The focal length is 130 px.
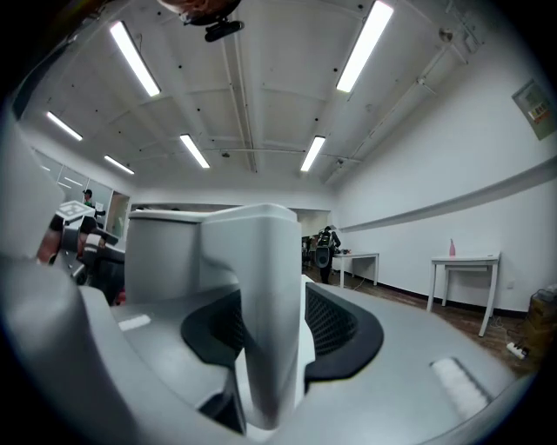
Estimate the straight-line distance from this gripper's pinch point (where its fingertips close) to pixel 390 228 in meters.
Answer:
2.887

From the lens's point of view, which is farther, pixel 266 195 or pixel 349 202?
pixel 266 195

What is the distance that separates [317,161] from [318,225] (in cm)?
291.9

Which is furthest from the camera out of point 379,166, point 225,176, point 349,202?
point 225,176

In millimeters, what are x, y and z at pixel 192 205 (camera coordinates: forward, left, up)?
(3877, 2955, 439)

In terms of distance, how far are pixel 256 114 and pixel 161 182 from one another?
4.106 m

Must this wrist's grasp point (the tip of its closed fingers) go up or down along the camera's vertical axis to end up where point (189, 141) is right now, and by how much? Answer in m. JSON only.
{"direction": "up", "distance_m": 1.462}

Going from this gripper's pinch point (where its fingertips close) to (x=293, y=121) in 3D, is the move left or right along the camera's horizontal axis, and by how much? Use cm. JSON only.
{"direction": "right", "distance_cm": 24.5}

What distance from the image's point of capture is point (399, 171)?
1.757 metres

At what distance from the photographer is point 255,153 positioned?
3154mm

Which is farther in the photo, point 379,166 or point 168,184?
point 168,184

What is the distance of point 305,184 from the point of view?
13.734 ft

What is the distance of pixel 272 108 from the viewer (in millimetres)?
1980

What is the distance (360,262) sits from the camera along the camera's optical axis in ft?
9.546

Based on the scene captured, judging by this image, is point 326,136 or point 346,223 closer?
point 326,136

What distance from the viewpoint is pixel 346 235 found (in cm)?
362.0

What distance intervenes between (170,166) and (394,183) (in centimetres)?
635.7

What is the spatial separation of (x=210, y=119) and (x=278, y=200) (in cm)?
277.3

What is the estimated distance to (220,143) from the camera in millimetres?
3004

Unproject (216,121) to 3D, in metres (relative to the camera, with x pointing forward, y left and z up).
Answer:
(2.275, 1.407, 2.104)

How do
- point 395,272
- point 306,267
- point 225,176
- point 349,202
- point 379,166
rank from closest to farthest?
point 395,272, point 379,166, point 349,202, point 225,176, point 306,267

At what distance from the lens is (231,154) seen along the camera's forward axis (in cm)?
336.9

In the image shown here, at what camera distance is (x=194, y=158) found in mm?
3486

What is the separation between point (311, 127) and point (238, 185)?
2647mm

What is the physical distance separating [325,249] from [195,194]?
4035mm

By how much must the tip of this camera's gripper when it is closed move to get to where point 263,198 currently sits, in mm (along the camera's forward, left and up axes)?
(3853, 555, 671)

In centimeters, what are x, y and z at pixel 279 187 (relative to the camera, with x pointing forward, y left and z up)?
(407.8, 5.8, 99.6)
